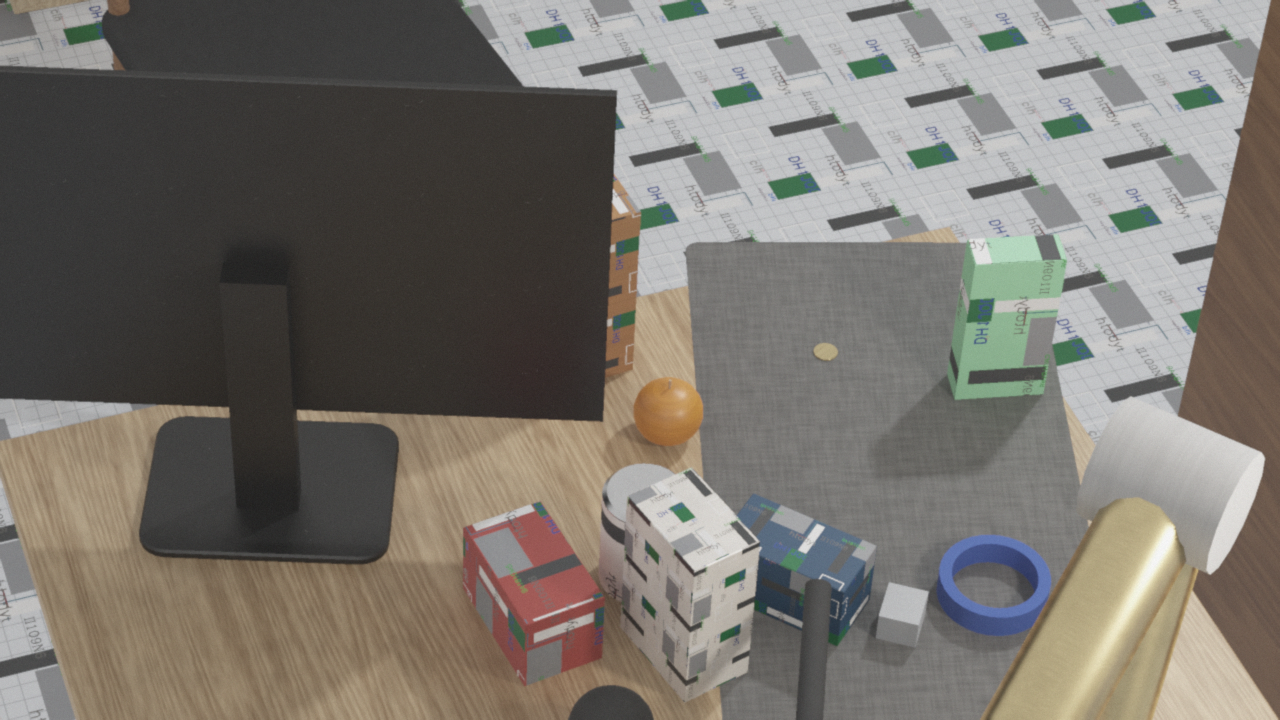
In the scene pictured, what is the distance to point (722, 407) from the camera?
2857 mm

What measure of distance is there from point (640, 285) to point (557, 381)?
1722mm

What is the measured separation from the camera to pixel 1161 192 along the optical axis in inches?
179.45

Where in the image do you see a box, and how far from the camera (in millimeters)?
[805,559], 2627 millimeters

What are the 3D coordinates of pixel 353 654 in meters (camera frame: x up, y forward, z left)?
(-0.251, 2.623, 0.244)

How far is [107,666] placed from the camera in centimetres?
260.3

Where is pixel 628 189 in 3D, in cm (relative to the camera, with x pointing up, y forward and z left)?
(25.0, 451.6, 1.7)

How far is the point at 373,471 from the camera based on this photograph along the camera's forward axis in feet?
9.077

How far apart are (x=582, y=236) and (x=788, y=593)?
36.4 centimetres

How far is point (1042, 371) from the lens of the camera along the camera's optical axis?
2.865 metres

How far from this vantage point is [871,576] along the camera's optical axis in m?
2.665

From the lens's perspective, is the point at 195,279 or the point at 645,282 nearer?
the point at 195,279

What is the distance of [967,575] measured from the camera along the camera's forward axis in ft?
8.912

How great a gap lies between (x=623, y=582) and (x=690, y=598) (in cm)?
11.8

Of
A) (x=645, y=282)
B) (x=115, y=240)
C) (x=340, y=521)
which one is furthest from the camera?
(x=645, y=282)

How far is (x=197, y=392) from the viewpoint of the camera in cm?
266.6

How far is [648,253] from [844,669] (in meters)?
1.839
